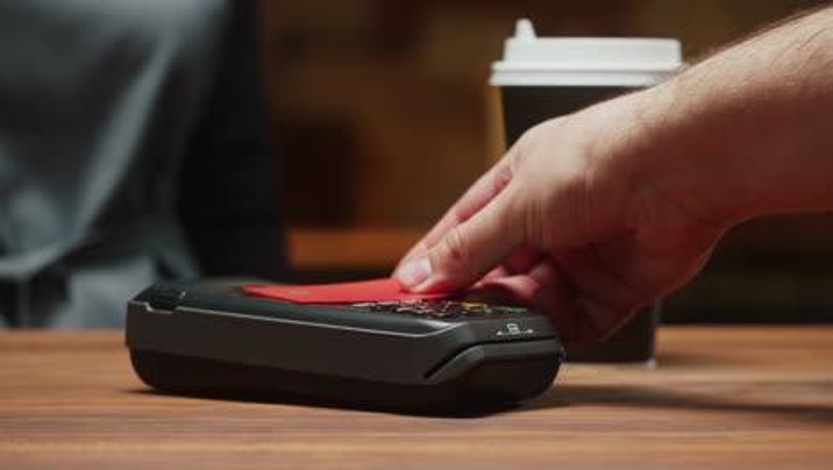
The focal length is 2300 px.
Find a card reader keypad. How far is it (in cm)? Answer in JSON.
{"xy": [444, 308], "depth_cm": 89.6}
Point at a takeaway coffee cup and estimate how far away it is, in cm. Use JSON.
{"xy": [570, 91], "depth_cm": 102.4}
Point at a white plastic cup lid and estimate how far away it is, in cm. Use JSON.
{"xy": [584, 59], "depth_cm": 102.9}
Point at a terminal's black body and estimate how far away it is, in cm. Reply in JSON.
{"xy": [337, 348], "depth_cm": 86.4}
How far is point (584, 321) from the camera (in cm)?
103.4
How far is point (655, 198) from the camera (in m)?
0.965
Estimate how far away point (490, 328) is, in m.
0.859
